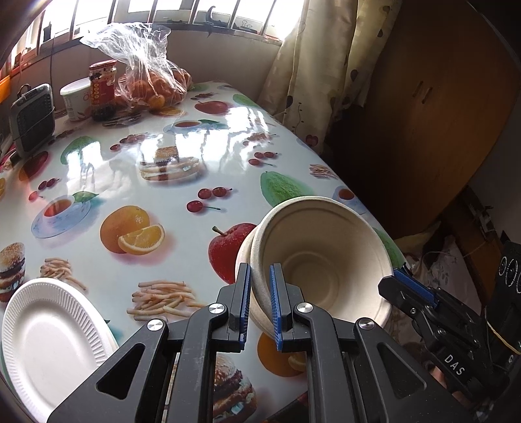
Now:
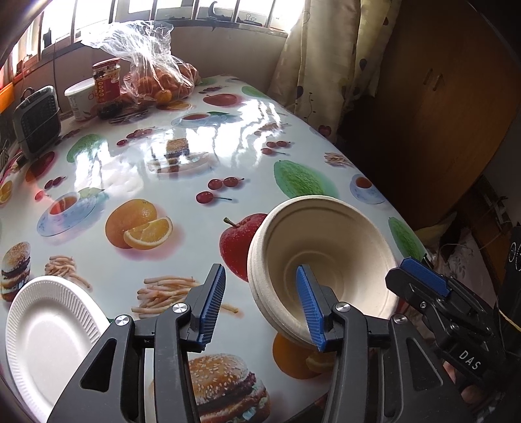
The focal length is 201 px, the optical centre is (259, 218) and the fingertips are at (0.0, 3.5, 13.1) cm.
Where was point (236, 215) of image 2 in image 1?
[224, 224]
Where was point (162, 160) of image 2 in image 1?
[154, 167]
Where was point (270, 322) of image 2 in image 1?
[256, 322]
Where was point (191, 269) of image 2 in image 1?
[182, 275]
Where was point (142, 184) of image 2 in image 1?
[135, 191]
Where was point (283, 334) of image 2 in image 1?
[268, 334]
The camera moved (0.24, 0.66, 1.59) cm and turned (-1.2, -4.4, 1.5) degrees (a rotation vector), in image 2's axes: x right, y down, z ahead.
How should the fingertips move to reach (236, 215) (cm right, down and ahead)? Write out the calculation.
Same point in image 1: (224, 224)
Lens distortion: small
Corrected for the turn = (224, 224) rotated by (1.2, 4.4, -1.5) degrees = (240, 220)
Disparity in y = 220 − 215 = 5 px, too small to triangulate
Depth ≈ 22.3 cm
Right of the camera = (x − centre x) × depth / focal length = (236 − 259) × 22.3 / 201 = -2.6 cm
Down from the camera = (y − centre y) × depth / focal length = (215 − 218) × 22.3 / 201 = -0.3 cm
From the fingertips = (right, down, depth) − fingertips = (-2.6, -0.3, 22.3) − (0.0, 3.5, 13.1) = (-2.6, -3.8, 9.2) cm
If I closed now, would that point be between the fingertips? no
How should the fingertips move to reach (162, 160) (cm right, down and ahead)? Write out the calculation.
Same point in image 1: (154, 167)
Lens distortion: too large to triangulate
Depth ≈ 25.2 cm
Right of the camera ≈ -13.7 cm
Down from the camera ≈ -8.3 cm
From the fingertips = (right, down, depth) − fingertips = (-13.7, -8.3, 25.2) − (0.0, 3.5, 13.1) = (-13.7, -11.8, 12.1) cm
If I closed now, would that point be between the fingertips? no
